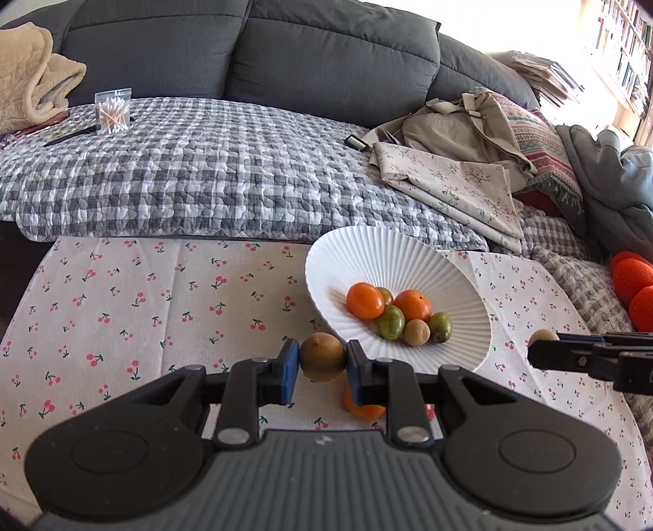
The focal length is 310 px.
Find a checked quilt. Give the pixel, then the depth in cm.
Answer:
[196, 175], 35.5 cm

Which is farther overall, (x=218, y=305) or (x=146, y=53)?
(x=146, y=53)

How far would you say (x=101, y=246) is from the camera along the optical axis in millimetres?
299

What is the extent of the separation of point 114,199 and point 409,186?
0.428 m

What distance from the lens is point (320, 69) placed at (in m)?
0.704

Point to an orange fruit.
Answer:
(362,409)

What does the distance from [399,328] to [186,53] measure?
84.5cm

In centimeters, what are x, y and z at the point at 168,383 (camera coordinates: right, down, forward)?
(-5.0, 3.7, 8.3)

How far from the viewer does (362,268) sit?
1.156ft

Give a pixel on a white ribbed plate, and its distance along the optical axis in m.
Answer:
(409, 261), 0.378 m

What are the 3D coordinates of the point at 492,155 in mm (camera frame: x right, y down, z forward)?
(412, -275, 645)

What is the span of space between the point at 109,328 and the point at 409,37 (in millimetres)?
1009

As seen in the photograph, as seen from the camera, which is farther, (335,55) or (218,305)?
(335,55)

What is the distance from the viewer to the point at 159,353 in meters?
0.230

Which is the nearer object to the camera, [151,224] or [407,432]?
[407,432]

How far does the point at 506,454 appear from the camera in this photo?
45 mm

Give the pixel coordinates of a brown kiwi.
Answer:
(322, 355)

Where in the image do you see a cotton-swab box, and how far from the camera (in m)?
[113, 111], 0.390 m

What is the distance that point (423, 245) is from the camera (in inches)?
15.31

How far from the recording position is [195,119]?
0.535 m

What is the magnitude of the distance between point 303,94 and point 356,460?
0.840m

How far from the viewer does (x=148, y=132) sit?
0.411 meters
